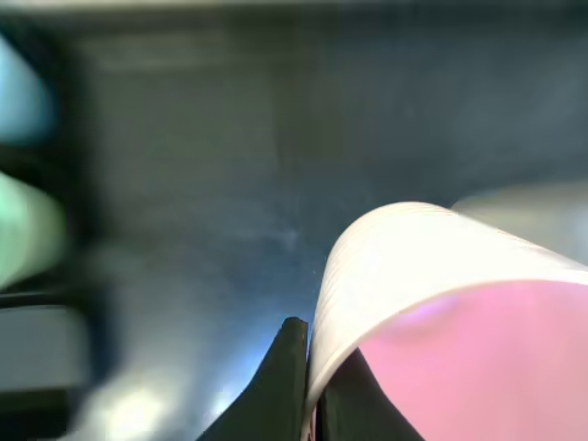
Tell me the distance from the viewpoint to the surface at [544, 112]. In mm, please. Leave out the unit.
332
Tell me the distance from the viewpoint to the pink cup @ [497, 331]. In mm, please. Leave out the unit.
136
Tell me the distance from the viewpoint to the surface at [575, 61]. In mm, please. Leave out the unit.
336
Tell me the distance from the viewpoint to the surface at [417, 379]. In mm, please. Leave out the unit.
138
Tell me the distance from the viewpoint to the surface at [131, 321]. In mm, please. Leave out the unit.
283
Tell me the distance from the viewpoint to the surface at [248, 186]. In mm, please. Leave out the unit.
298
